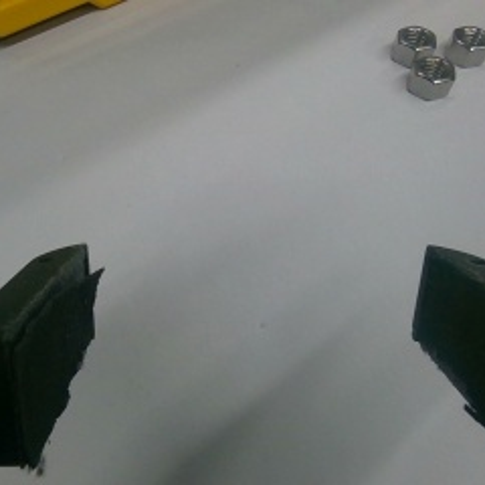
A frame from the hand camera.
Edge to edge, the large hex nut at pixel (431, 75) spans 0.021 m.
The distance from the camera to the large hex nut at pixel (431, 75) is 0.230 m.
